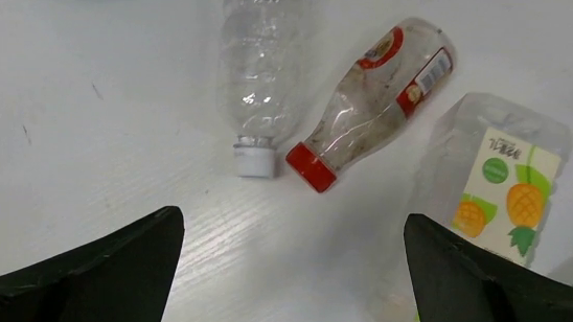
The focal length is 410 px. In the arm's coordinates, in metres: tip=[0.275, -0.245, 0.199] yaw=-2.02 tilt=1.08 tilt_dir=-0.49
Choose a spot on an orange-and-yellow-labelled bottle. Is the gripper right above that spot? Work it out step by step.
Orange-and-yellow-labelled bottle: at (491, 197)
Where the gripper would land: (284, 239)
Error right in the image ≈ 0.127 m
Error up in the image ≈ 0.024 m
Image right, in the arm's axes = (cos(yaw), sin(yaw)) = (cos(-2.02), sin(-2.02)) = (-0.434, -0.901)
Image up, in the arm's axes = (-sin(yaw), cos(yaw)) = (0.901, -0.434)
Move = error right × image right + error up × image up = 0.127 × (-0.434, -0.901) + 0.024 × (0.901, -0.434) = (-0.033, -0.125) m
Goal = tip + move = (0.275, -0.245) + (-0.033, -0.125) = (0.242, -0.370) m
Length of the move = √((-0.033)² + (-0.125)²) = 0.129 m
Lined up (within 0.02 m)? 0.129 ≥ 0.02, so no
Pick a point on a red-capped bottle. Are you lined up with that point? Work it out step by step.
Red-capped bottle: at (376, 102)
Where the gripper would land: (284, 239)
Error right in the image ≈ 0.064 m
Error up in the image ≈ 0.097 m
Image right, in the arm's axes = (cos(yaw), sin(yaw)) = (cos(-2.02), sin(-2.02)) = (-0.434, -0.901)
Image up, in the arm's axes = (-sin(yaw), cos(yaw)) = (0.901, -0.434)
Move = error right × image right + error up × image up = 0.064 × (-0.434, -0.901) + 0.097 × (0.901, -0.434) = (0.060, -0.100) m
Goal = tip + move = (0.275, -0.245) + (0.060, -0.100) = (0.335, -0.345) m
Length of the move = √(0.060² + (-0.100)²) = 0.117 m
Lined up (within 0.02 m)? 0.117 ≥ 0.02, so no
